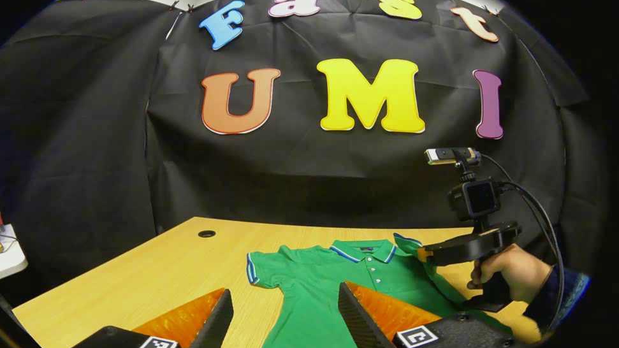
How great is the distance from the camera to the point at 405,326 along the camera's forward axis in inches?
2.58

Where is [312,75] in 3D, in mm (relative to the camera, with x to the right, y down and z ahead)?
(21, -390, 638)

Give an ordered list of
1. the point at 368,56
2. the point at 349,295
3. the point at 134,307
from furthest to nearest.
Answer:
1. the point at 368,56
2. the point at 134,307
3. the point at 349,295

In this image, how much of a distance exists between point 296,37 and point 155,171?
2.809 ft

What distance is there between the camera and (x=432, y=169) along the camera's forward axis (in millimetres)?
604

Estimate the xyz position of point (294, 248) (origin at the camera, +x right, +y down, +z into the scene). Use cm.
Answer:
(-3.4, 21.6, 48.7)

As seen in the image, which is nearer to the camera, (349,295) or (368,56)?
(349,295)

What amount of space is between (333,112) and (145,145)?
791mm

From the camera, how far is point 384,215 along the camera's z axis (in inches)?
25.52

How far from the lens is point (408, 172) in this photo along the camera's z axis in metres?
0.616

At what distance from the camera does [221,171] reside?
0.702m

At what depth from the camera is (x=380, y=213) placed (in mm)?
650

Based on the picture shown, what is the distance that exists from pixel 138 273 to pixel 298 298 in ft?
1.149

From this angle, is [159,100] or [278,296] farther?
[159,100]

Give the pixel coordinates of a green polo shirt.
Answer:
[312,345]

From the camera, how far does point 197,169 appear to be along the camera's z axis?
710 mm

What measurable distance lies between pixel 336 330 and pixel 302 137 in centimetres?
59.9

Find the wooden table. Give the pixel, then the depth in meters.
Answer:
(132,282), 0.235 meters

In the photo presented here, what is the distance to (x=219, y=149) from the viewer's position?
683 millimetres
